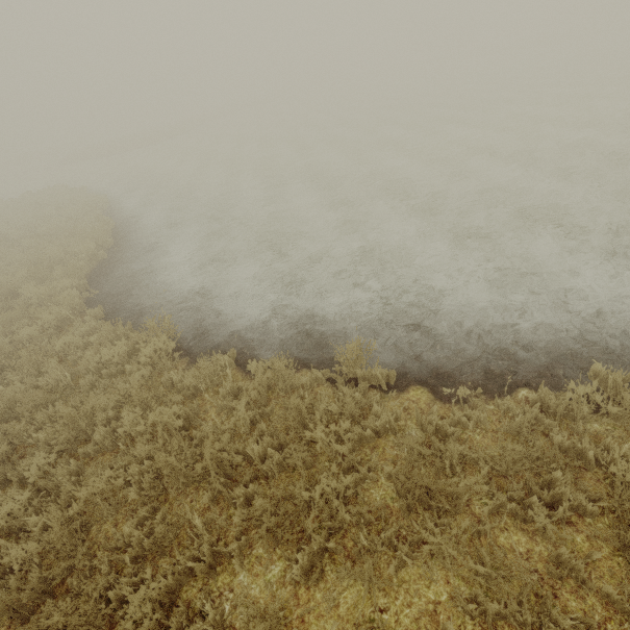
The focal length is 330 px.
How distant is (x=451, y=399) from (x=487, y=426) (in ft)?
1.91

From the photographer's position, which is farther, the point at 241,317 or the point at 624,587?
the point at 241,317

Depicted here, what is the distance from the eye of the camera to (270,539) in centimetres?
346

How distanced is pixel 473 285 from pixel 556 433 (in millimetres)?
3625

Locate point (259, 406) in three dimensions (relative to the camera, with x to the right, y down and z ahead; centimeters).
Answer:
(-83, 138, 505)

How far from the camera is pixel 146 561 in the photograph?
3.76 meters

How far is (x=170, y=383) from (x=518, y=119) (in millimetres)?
21695

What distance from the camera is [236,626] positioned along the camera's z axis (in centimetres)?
317

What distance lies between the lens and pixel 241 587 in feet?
11.1

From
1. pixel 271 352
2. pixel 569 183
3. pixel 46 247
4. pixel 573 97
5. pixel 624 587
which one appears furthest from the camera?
pixel 573 97

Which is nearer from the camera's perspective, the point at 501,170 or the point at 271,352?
the point at 271,352

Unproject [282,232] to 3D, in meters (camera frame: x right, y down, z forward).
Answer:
(-1.07, -2.75, 11.11)

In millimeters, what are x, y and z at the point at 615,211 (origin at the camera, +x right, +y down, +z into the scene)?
(7481, -2564, 8209)

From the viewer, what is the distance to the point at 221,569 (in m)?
3.56

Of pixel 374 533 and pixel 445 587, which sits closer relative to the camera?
pixel 445 587

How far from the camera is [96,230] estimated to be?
12449mm

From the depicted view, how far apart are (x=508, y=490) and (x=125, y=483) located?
4.66 m

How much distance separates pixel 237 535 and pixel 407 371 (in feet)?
10.5

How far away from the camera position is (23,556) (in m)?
3.75

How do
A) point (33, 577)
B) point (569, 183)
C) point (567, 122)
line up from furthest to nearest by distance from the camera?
point (567, 122) → point (569, 183) → point (33, 577)

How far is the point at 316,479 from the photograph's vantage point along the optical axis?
4.13 meters
